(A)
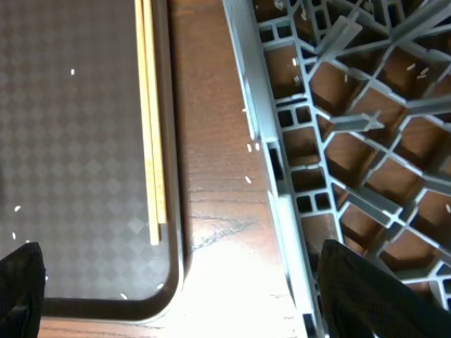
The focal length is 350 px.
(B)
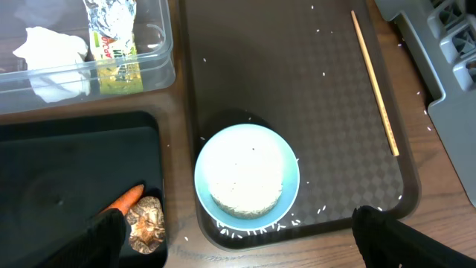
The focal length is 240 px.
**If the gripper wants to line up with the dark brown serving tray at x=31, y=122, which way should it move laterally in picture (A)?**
Left

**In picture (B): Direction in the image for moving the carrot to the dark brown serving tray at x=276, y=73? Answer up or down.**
Up

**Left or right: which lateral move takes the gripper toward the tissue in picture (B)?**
Left

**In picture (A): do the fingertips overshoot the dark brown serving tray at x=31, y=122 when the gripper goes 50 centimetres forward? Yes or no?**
Yes

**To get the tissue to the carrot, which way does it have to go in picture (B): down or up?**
Down

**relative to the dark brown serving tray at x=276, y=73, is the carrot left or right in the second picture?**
Left

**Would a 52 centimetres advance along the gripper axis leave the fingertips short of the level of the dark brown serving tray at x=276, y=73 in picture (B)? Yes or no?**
No

